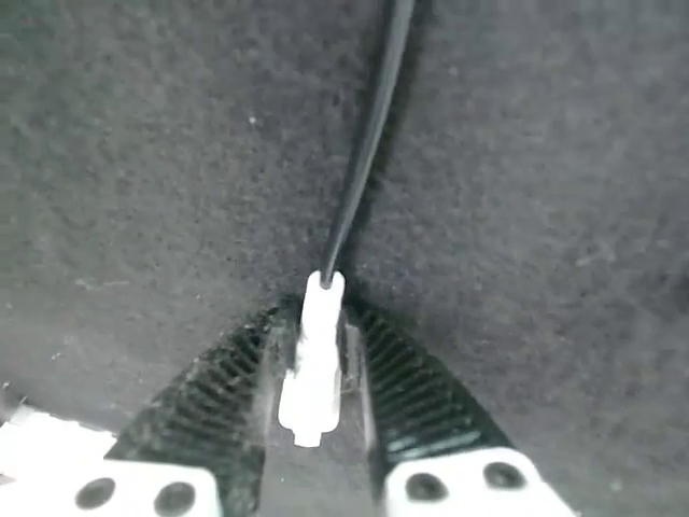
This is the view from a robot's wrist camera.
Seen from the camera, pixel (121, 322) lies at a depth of 0.131 m.
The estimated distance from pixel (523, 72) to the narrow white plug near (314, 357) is 0.074 m.
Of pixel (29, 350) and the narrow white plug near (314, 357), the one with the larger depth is pixel (29, 350).
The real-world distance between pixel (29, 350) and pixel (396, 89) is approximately 0.151 m.
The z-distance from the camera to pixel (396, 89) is 0.068 m.
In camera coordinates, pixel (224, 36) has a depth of 0.069 m.
